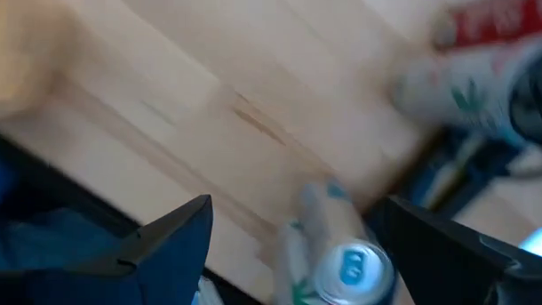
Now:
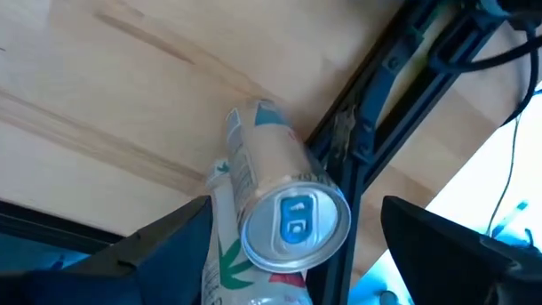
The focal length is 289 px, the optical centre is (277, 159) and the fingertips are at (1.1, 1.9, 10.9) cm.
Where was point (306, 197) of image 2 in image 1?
[361, 253]
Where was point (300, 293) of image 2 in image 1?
out of view
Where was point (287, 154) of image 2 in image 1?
[349, 220]
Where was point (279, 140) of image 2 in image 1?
[343, 209]
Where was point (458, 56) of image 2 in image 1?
[494, 168]
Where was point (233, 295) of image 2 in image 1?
out of view
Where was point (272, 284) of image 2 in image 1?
out of view
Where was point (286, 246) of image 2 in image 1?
[343, 286]
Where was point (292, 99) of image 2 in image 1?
[352, 176]
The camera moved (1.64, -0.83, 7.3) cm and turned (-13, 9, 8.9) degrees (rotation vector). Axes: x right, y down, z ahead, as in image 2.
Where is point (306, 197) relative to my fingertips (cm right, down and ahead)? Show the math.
Match in image 1: (361, 253)
Lens distortion: small
Corrected for the turn = (361, 253) rotated by (13, -9, -8.9) degrees = (319, 173)
Disparity in y = 173 − 197 = -24 px
Pixels from centre = 173 − 159 = 14 px
Depth = (focal length × move down − pixels from centre × move ahead) ÷ disparity = (289 × (-0.83) − 14 × 7.3) ÷ (-24) = (-239.87 − 102.2) ÷ (-24) = -342.07 ÷ (-24) = 14.3 cm
Right of the camera = (x − centre x) × depth ÷ focal length = (306 − 277) × 14.3 ÷ 289 = 1.4 cm
Down from the camera = (y − centre y) × depth ÷ focal length = (197 − 159) × 14.3 ÷ 289 = 1.9 cm
Offset = (right, down, depth) − fingertips = (1.4, 1.9, 14.3) − (1.1, 1.9, 10.9) = (0.3, 0.0, 3.4) cm
Between the fingers? no
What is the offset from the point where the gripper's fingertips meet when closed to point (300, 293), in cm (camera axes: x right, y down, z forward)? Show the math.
Match in image 1: out of view, so can't triangulate
Estimated depth ≈ 14.3 cm
Right of the camera = (x − centre x) × depth ÷ focal length = (300 − 277) × 14.3 ÷ 289 = 1.1 cm
Down from the camera = (y − centre y) × depth ÷ focal length = (293 − 159) × 14.3 ÷ 289 = 6.6 cm
Offset = (right, down, depth) − fingertips = (1.1, 6.6, 14.3) − (1.1, 1.9, 10.9) = (0.0, 4.7, 3.4) cm
Between the fingers? no
